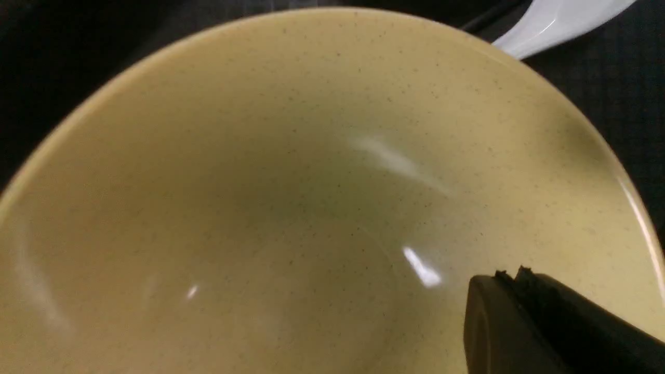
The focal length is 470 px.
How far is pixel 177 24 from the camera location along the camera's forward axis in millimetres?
229

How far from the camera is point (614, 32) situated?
0.833ft

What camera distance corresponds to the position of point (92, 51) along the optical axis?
0.726ft

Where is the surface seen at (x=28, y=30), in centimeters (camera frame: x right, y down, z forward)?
(-14.1, -7.5, 21.7)

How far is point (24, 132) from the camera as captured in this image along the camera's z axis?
0.712 feet

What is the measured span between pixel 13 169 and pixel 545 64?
26.6 centimetres

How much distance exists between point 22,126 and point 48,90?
2.0 cm

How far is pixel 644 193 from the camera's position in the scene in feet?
0.835

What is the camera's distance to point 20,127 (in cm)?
21.7

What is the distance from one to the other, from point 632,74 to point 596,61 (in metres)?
0.022

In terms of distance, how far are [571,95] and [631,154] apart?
1.81 inches

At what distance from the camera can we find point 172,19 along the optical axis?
22.9 cm

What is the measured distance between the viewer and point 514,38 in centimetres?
24.5

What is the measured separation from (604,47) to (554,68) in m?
0.032

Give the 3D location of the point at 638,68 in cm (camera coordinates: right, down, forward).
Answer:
(16.5, -6.7, 25.5)

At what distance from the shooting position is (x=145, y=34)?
0.225 m

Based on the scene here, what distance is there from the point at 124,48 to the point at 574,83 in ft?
0.753

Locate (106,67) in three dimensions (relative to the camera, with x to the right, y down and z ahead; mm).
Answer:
(-108, -59, 222)
